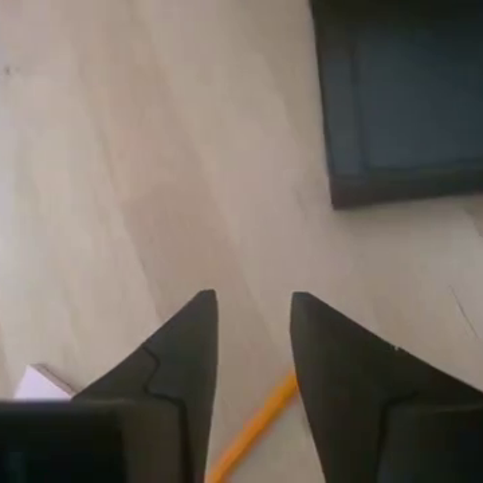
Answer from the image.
Gripper pointing at the orange pencil @ [252, 425] with under 2 inches of offset from its axis? No
Tell me how much farther the gripper must advance to line up with the orange pencil @ [252, 425]. I need it in inches. Leave out the unit. 2.0
